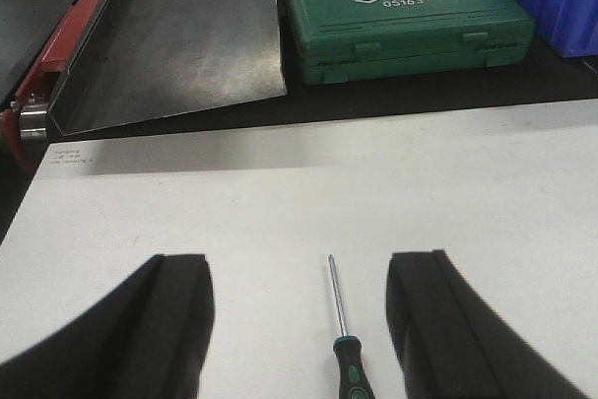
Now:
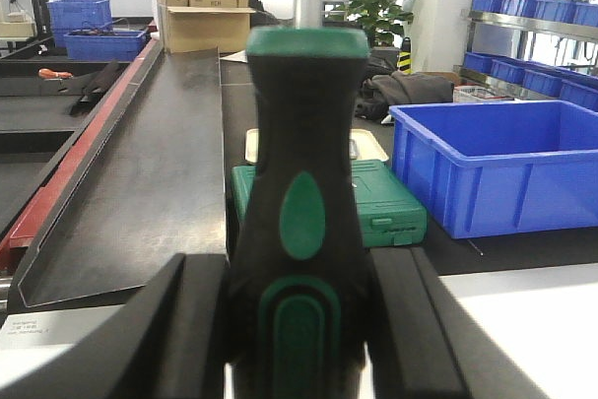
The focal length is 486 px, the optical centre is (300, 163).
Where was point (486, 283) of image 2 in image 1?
out of view
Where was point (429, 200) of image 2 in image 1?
[534, 10]
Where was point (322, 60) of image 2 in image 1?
out of view
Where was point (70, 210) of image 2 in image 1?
[102, 29]
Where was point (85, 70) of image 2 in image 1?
out of view
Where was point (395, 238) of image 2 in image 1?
[489, 59]
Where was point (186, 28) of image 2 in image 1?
out of view
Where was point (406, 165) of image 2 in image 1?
out of view
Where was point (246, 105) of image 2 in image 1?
out of view
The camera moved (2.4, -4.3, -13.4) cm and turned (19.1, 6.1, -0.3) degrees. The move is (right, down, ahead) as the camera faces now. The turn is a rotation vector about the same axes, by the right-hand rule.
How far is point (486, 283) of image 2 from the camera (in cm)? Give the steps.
Match in image 1: out of view, so can't triangulate
Estimated depth ≈ 86.3 cm
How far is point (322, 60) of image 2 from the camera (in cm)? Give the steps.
Match in image 1: out of view, so can't triangulate
Estimated depth ≈ 9.4 cm
